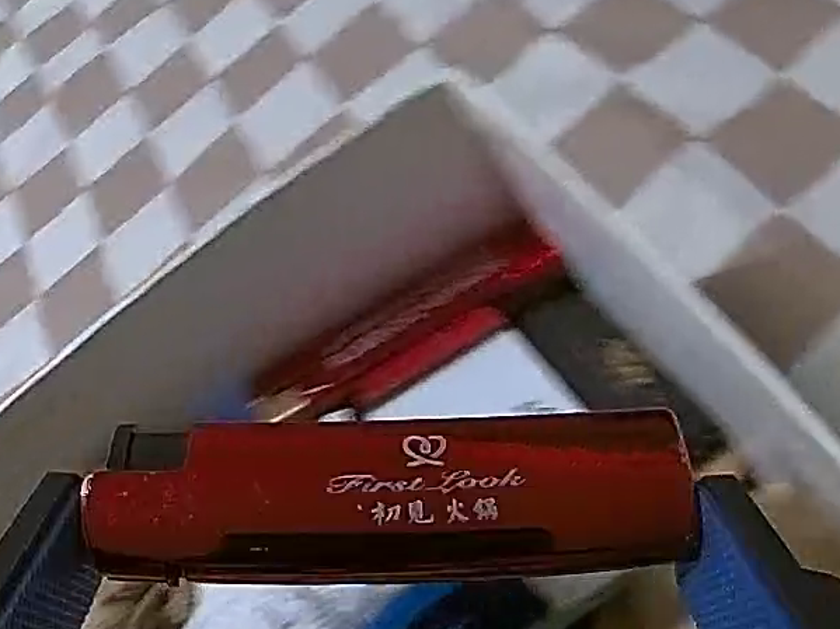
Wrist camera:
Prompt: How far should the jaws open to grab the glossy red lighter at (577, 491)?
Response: 2.1 cm

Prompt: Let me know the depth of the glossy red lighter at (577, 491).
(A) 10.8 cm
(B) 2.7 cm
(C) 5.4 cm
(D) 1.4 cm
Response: A

